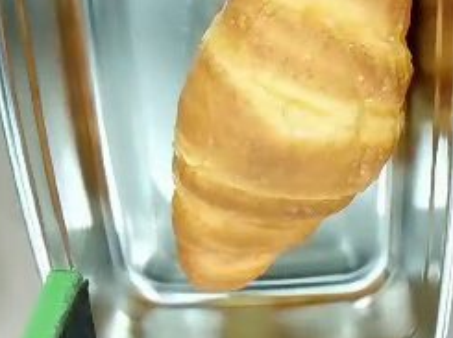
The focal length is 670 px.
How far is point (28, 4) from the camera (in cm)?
18.1
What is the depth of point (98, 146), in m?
0.230
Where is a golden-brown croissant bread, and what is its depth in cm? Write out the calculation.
Location: (289, 113)
Edges: (200, 50), (400, 132)
Size in pixels = √((400 − 200)² + (132 − 50)²) = 216 px
Real size ≈ 6.4 cm
Distance from the camera = focal length × real size / size in pixels = 670 × 6.4 / 216 = 19.9 cm
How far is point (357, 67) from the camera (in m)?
0.185
